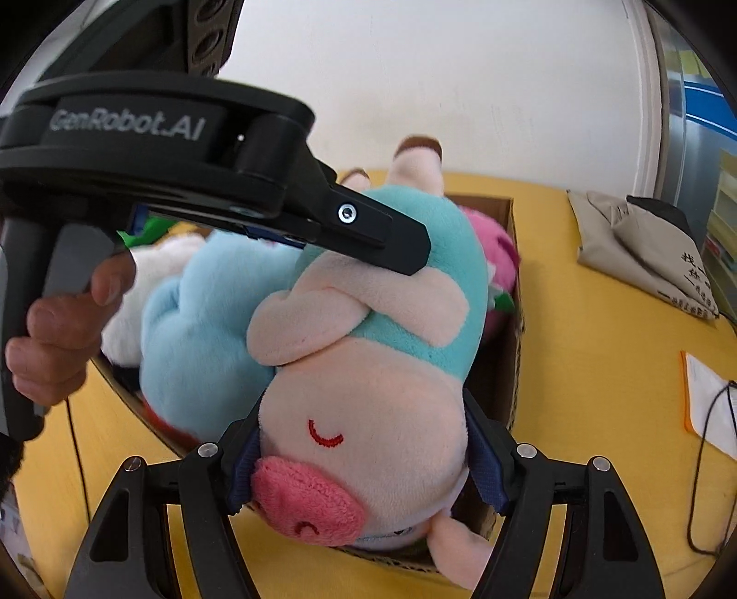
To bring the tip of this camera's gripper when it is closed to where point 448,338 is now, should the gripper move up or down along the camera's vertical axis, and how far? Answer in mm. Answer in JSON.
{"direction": "up", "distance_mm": 28}

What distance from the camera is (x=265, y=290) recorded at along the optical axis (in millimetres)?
169

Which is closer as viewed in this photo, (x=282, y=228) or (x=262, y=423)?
(x=282, y=228)

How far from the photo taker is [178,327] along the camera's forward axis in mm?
162

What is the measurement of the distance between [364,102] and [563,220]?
570 mm

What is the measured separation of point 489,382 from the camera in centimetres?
21.6

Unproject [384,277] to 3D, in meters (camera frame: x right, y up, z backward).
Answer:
(0.008, 0.013, -0.093)

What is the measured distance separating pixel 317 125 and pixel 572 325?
81.5cm

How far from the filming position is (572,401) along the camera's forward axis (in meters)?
0.182

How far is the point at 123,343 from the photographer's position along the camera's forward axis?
0.646 ft

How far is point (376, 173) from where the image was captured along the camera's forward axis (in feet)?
2.254

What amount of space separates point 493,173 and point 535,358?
1.870 ft

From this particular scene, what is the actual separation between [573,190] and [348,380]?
2.460 ft

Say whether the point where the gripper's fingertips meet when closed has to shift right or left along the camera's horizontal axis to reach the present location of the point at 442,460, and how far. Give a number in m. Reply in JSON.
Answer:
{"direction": "right", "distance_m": 0.025}

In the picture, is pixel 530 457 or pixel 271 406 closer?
pixel 530 457

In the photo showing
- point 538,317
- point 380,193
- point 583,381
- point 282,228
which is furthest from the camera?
point 538,317

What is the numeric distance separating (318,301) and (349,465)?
0.056m

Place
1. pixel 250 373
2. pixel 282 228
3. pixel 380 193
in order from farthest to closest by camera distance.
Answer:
pixel 250 373
pixel 380 193
pixel 282 228

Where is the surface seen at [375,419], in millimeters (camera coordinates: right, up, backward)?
(4, -31, -82)

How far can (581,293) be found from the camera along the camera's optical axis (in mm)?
267

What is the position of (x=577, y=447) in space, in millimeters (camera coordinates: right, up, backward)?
(165, -101, -153)

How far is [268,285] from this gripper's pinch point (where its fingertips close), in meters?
0.090

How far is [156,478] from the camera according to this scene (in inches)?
2.45

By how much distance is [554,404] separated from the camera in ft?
0.609

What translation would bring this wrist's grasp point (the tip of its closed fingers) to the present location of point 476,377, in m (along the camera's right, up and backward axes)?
(0.096, -0.015, -0.093)

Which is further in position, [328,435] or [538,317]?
[538,317]

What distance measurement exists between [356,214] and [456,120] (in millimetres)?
684
